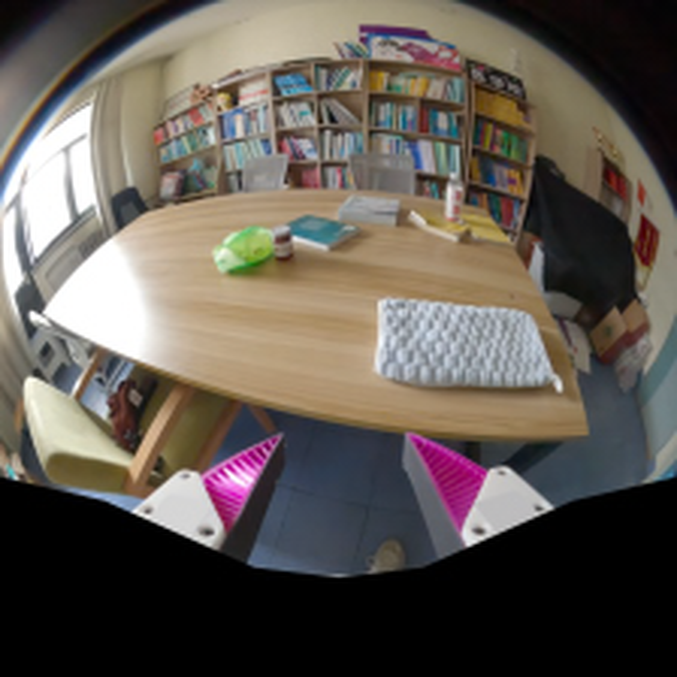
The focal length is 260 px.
Q1. Distance of the light grey-white towel at <466, 343> relative to the wooden table at <273, 303> (inches)? Reply in plain English.
A1. It comes to 16.0 inches.

Q2. Distance of point <500, 243> relative to the blue book at <318, 231> (inches)? Reply in plain English.
A2. It comes to 26.0 inches.

Q3. Distance of point <430, 176> relative to point <297, 503> (inches)? Reply in plain English.
A3. It comes to 93.7 inches.

Q4. Distance of point <164, 285> relative to point <433, 324> (inches)? Reply in plain English.
A4. It comes to 29.5 inches.

Q5. Distance of point <207, 282> relative to point <225, 391> (inches)? Reply in plain English.
A5. It comes to 15.0 inches.

